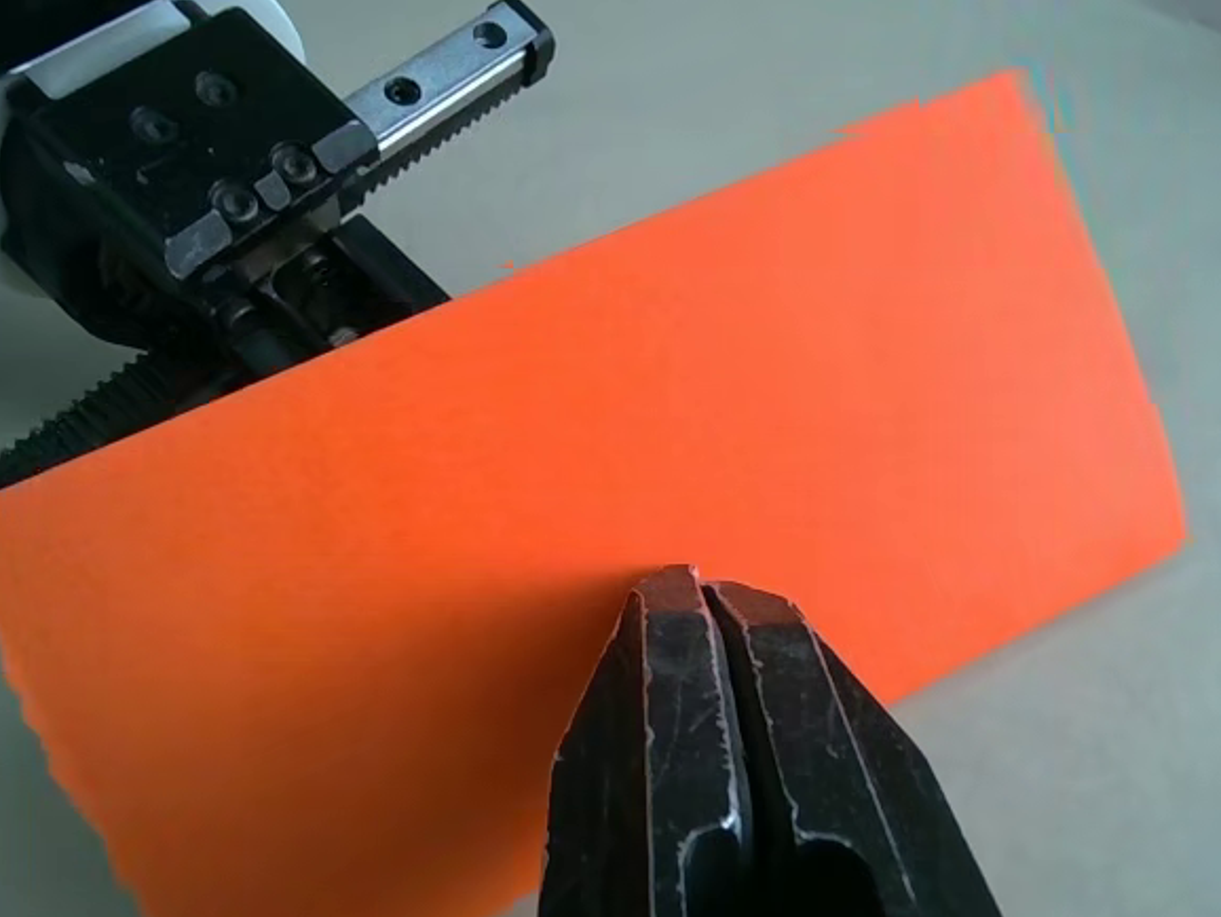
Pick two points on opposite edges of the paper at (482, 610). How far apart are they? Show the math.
True size ≈ 15.0 cm
Endpoints: (68, 788), (1122, 336)
Size in pixels = √((1122 − 68)² + (788 − 336)²) = 1147 px
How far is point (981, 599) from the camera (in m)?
0.115
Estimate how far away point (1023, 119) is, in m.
0.122
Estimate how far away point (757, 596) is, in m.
0.091
